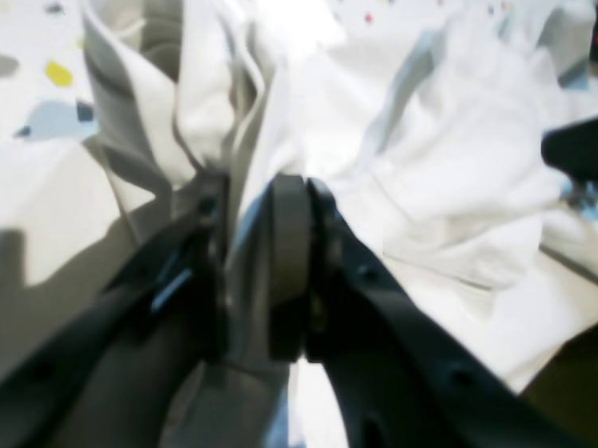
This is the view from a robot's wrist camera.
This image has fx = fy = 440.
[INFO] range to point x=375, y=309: 3.0 in
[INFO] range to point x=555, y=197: 11.5 in
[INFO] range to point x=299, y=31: 10.3 in
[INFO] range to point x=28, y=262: 6.3 in
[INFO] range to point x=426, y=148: 9.6 in
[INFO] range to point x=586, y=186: 12.3 in
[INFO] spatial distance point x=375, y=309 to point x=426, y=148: 7.3 in
